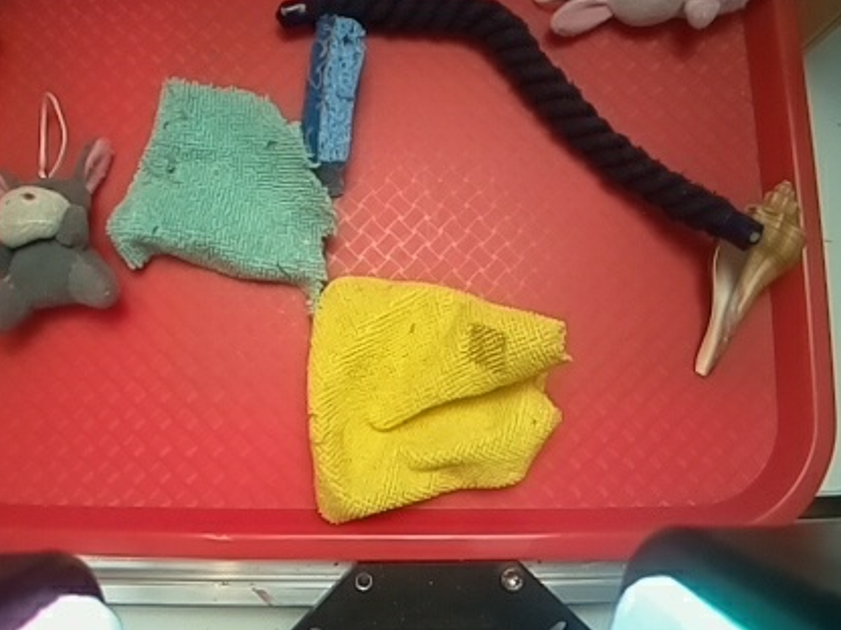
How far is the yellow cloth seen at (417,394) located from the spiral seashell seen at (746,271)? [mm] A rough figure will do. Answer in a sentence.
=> I'd say 150 millimeters.
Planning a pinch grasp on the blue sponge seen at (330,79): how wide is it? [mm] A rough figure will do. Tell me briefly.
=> Looks like 23 millimeters.
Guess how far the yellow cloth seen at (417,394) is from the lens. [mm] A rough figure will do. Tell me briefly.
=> Approximately 269 millimeters.
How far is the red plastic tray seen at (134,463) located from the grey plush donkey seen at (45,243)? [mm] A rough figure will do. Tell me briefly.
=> Just about 103 millimeters.
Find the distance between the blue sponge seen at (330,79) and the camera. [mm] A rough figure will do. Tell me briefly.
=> 286 millimeters or so.
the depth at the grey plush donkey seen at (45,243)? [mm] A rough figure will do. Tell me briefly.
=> 283 millimeters from the camera.
